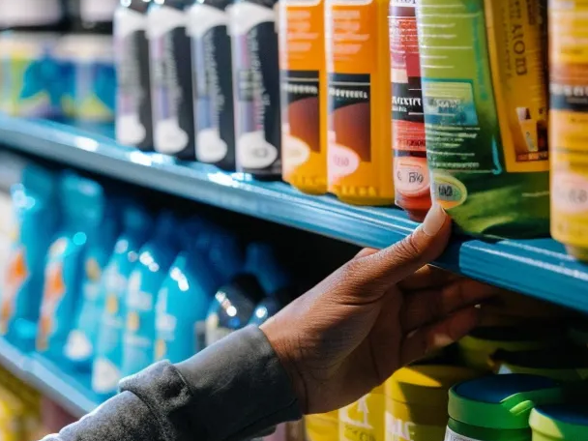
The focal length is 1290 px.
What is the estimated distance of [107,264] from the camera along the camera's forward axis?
2.25 metres

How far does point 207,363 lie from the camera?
1.48 metres

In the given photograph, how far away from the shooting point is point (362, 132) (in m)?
1.30

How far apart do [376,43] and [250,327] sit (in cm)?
41

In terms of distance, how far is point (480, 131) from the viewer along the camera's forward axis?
1062 millimetres

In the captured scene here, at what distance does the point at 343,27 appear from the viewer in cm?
129

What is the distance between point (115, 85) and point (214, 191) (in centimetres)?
64

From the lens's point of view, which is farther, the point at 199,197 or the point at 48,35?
the point at 48,35

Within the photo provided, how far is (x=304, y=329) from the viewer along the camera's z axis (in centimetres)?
145

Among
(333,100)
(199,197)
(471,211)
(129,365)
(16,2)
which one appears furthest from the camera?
(16,2)

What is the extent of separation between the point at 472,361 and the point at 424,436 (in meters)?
0.12

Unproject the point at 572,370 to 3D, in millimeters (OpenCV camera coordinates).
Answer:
(275, 149, 1262)

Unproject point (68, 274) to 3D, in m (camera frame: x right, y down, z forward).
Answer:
(-0.40, 0.10, 2.32)

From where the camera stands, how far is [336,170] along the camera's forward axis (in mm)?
1327

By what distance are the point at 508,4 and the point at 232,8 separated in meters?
0.60

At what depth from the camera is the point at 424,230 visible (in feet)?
3.76

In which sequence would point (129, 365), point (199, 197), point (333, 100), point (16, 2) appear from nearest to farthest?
point (333, 100)
point (199, 197)
point (129, 365)
point (16, 2)

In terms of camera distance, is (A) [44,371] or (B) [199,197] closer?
(B) [199,197]

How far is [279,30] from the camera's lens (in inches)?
57.5

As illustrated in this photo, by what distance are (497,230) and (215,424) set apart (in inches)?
20.3

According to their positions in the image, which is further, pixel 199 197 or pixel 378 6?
pixel 199 197

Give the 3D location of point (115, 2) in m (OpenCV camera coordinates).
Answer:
(-0.29, -0.36, 2.16)

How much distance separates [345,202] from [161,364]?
1.07ft
